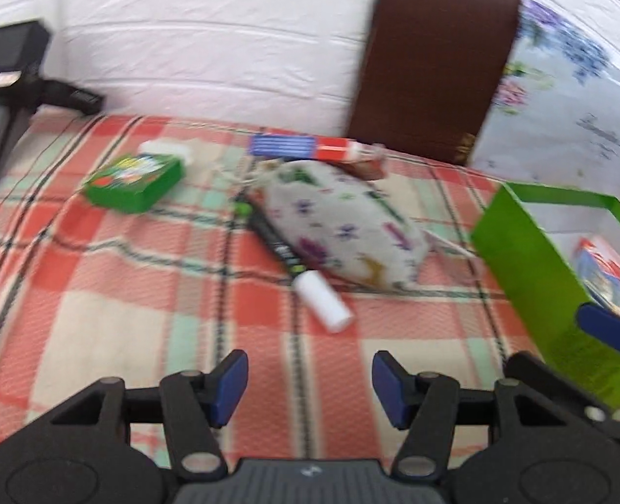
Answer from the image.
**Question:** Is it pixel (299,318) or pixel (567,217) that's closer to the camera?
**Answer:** pixel (299,318)

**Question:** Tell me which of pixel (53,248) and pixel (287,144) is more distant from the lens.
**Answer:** pixel (287,144)

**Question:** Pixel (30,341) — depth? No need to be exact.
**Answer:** 17 cm

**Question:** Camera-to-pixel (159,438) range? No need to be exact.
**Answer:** 16 cm

